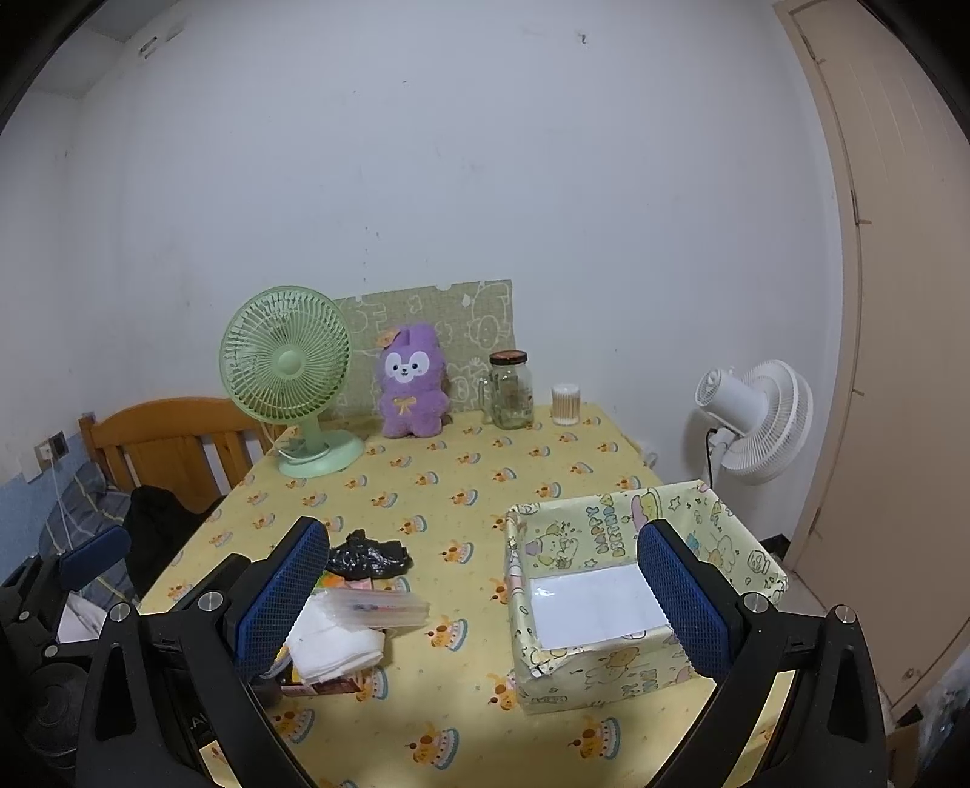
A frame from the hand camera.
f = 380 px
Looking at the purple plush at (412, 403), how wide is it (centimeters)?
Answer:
12.2 centimeters wide.
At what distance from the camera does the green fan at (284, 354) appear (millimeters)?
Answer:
Estimated at 477 millimeters.
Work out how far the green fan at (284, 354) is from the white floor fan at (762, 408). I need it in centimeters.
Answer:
My estimate is 88.9 centimeters.
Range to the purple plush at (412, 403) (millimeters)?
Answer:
It's about 690 millimeters away.
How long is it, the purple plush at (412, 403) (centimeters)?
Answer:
around 21.8 centimeters
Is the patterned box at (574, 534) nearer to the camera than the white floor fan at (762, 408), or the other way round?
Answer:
The patterned box, it seems.
